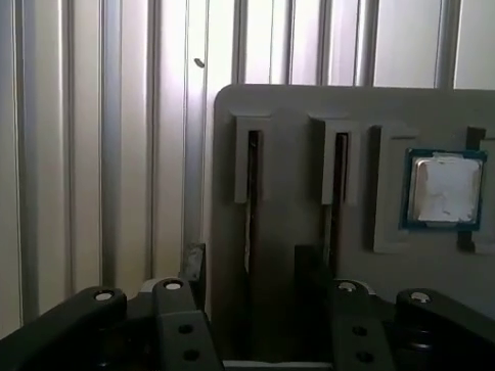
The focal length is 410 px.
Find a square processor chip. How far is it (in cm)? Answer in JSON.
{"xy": [442, 197], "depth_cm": 17.9}
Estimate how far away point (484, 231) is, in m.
0.184
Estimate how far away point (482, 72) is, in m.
0.191
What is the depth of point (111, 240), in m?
0.197
